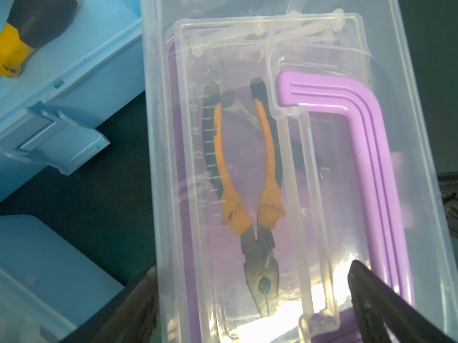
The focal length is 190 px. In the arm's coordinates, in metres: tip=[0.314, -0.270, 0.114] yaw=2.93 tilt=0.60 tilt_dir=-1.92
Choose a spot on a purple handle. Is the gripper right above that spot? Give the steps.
Purple handle: at (369, 154)
Going straight down, the gripper lands at: (246, 233)
Offset right in the picture ≈ 0.059 m
Offset up in the picture ≈ 0.057 m
Picture right, in the arm's axes = (cos(yaw), sin(yaw)) = (cos(2.93), sin(2.93)) = (-0.978, 0.210)
Picture up, in the arm's axes = (-sin(yaw), cos(yaw)) = (-0.210, -0.978)
Move = offset right × picture right + offset up × picture up = 0.059 × (-0.978, 0.210) + 0.057 × (-0.210, -0.978) = (-0.070, -0.043) m
New position = tip + move = (0.314, -0.270) + (-0.070, -0.043) = (0.244, -0.313) m
Length of the move = √((-0.070)² + (-0.043)²) = 0.082 m
Lined up (within 0.02 m)? 0.082 ≥ 0.02, so no
